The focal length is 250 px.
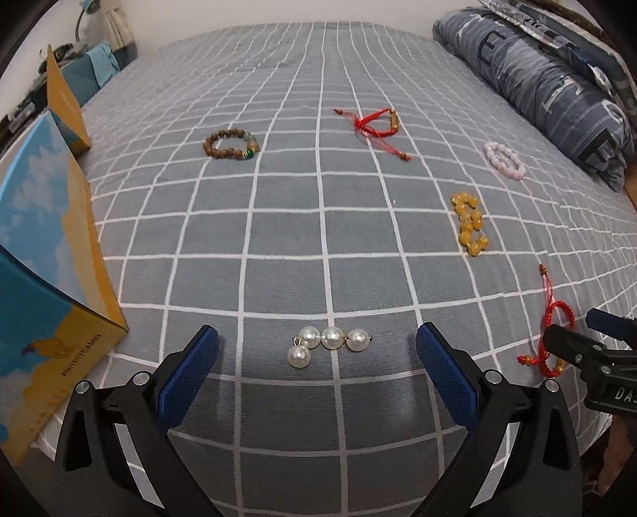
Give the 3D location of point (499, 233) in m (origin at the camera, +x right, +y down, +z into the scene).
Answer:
(0.155, -0.024, 0.166)

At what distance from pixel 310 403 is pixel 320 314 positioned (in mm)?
48

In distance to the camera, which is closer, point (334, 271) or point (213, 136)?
point (334, 271)

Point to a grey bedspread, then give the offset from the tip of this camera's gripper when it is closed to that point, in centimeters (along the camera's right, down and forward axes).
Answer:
[286, 223], offset (-2.0, -6.0, 3.1)

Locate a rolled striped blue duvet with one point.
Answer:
(549, 84)

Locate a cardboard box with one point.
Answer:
(47,255)

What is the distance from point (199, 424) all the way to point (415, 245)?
0.168 metres

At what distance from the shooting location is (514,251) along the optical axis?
158mm

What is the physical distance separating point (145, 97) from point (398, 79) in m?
0.579

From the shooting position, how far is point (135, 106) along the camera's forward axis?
342mm

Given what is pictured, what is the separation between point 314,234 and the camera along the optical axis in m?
0.157

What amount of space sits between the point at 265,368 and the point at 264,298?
4.0 centimetres

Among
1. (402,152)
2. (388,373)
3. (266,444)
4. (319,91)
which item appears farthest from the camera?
(319,91)

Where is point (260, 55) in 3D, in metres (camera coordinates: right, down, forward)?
(-0.156, -0.569, 0.484)

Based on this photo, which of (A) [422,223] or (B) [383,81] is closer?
(A) [422,223]

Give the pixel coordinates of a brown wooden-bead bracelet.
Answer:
[232,144]

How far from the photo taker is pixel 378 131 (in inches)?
8.70

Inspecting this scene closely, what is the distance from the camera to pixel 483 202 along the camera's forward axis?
0.182m

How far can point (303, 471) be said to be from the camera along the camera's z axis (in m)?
0.083

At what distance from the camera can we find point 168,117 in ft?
0.883

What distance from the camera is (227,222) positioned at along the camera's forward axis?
0.527 feet
